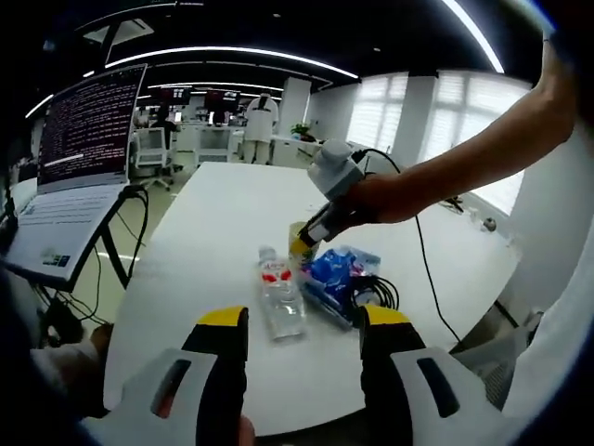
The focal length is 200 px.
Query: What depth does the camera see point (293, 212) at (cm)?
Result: 63.6 cm
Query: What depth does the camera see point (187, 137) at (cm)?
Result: 408.3 cm
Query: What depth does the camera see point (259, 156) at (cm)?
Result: 286.6 cm
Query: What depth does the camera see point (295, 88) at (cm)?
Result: 528.0 cm
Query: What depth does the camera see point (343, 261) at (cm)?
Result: 38.6 cm
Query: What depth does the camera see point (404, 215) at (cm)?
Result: 23.8 cm
